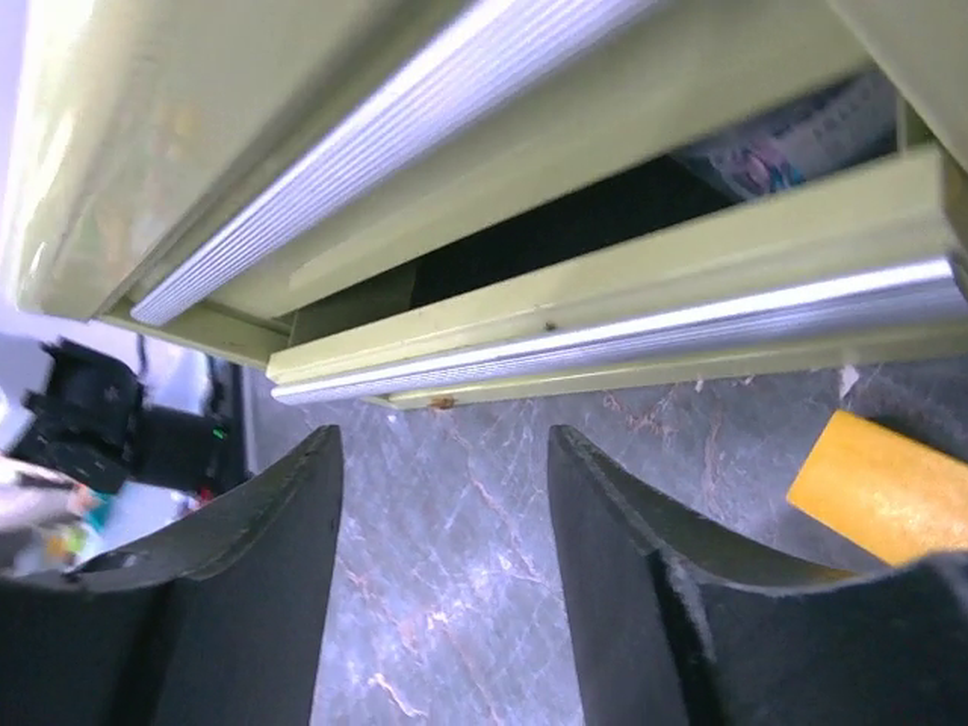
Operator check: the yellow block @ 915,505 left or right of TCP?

Right.

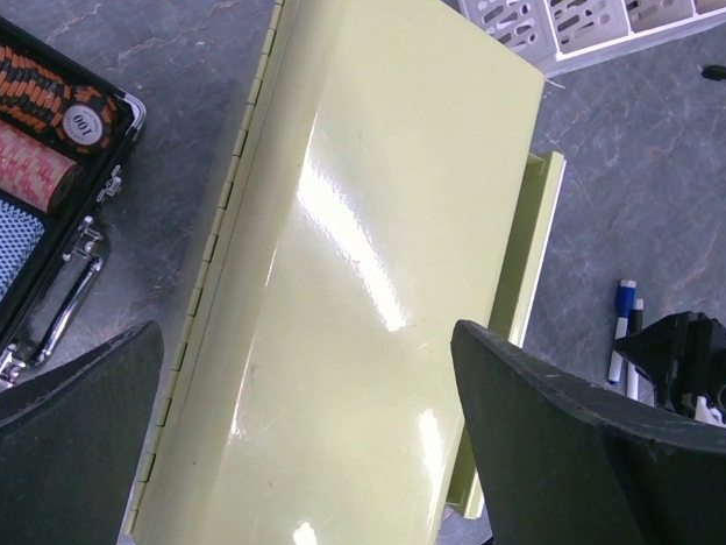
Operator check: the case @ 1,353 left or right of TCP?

Left.

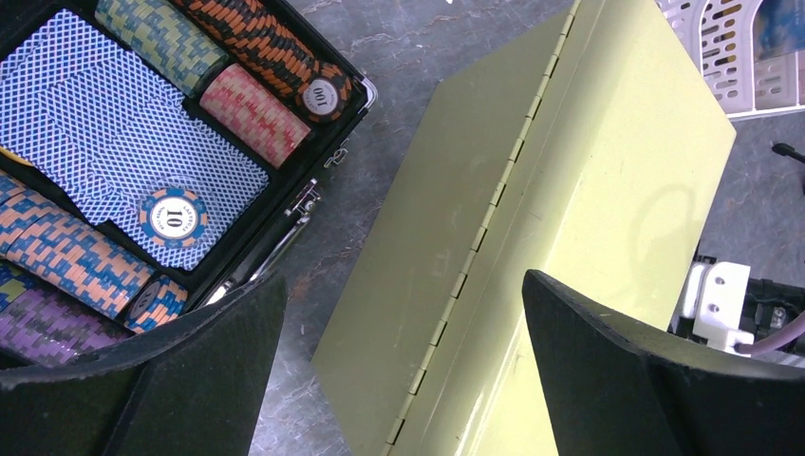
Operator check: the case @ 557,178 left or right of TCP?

Right.

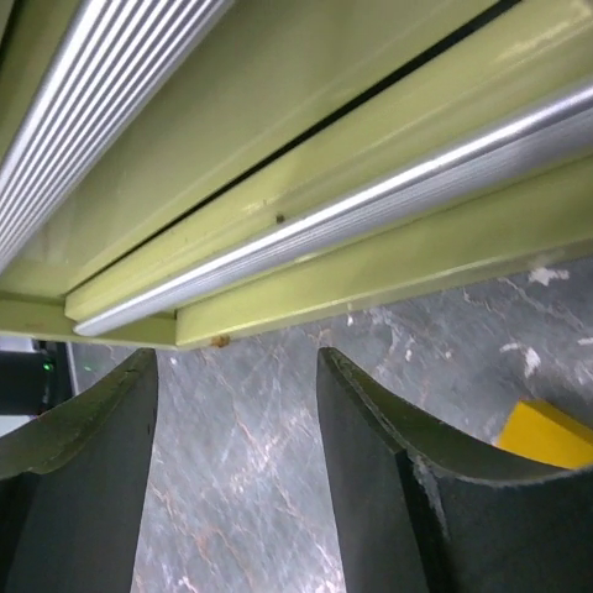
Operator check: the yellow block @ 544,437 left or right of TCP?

Right.

